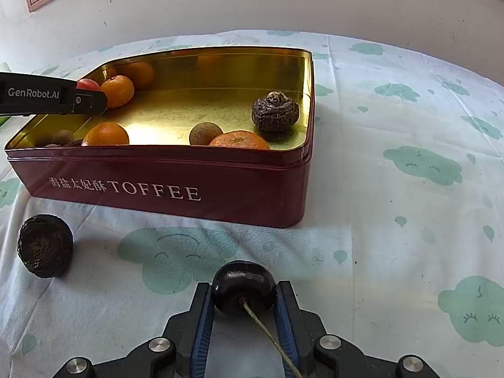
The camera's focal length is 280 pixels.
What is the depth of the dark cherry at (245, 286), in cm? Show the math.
Real size ≈ 2.7 cm
Opposite edges: (212, 292), (274, 281)
Apparent size = √((274 - 212)² + (292 - 281)²) = 63 px
Distance = focal length · real size / apparent size = 280 · 2.7 / 63 = 12.0 cm
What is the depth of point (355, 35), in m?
0.486
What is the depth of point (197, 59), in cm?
25.3
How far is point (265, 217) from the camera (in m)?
0.150
